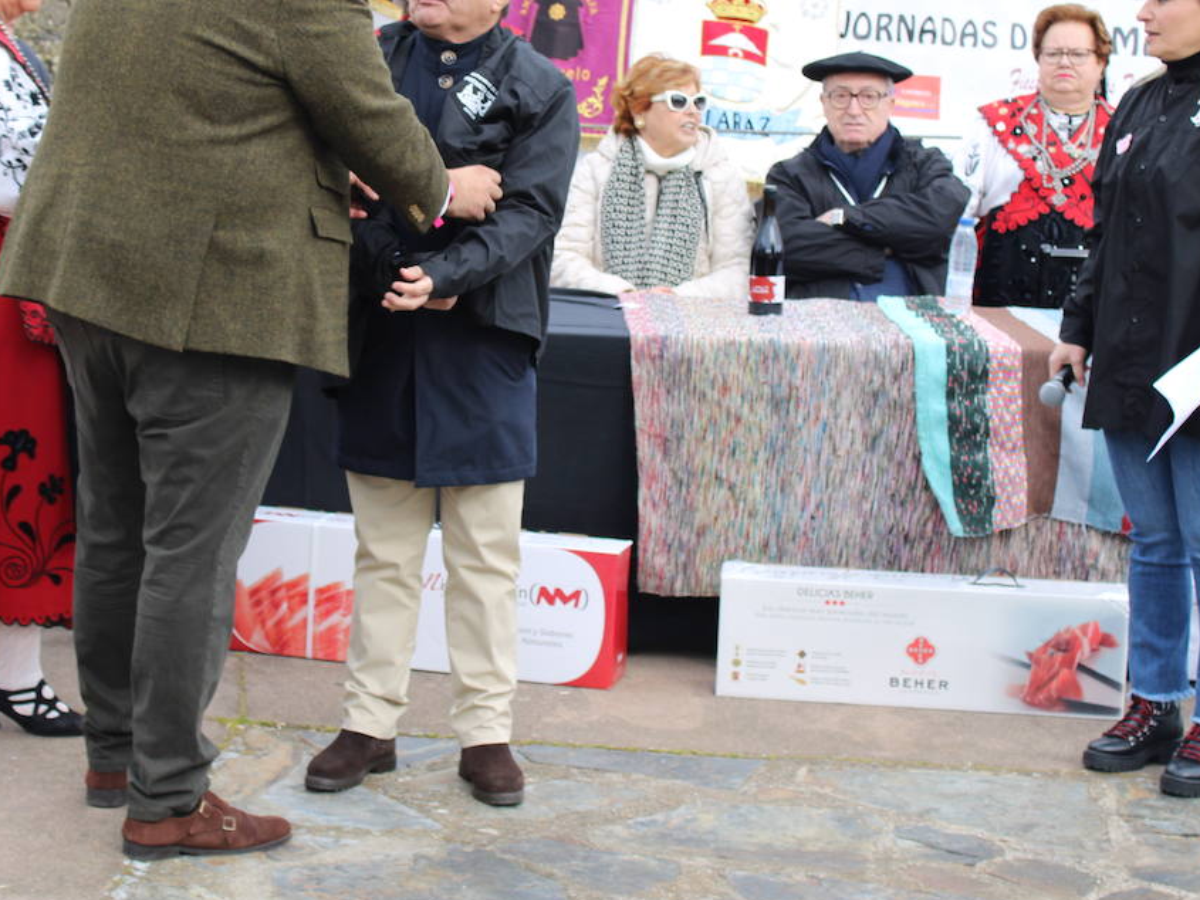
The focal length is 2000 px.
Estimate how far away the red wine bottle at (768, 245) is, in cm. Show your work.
Edges: (770, 189), (766, 315)
Real size ~ 36.8 cm
Size in pixels = sqrt((770 - 766)**2 + (315 - 189)**2) = 126 px
Distance = focal length * real size / size in pixels = 2000 * 36.8 / 126 = 584.1 cm
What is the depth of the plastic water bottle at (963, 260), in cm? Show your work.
Edges: (968, 216), (956, 303)
Real size ~ 28.8 cm
Size in pixels = sqrt((968 - 956)**2 + (303 - 216)**2) = 88 px
Distance = focal length * real size / size in pixels = 2000 * 28.8 / 88 = 654.5 cm
